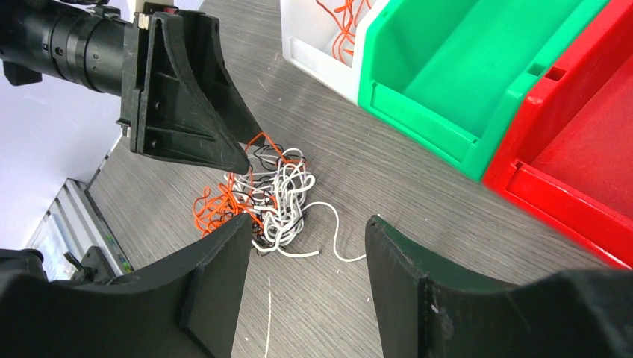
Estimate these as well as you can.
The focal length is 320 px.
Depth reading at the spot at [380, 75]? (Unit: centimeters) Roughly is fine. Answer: Approx. 26 centimetres.
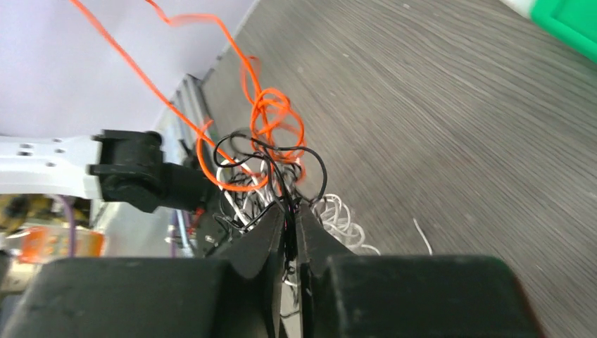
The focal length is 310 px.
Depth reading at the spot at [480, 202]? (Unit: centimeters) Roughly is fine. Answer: Approx. 20 centimetres.
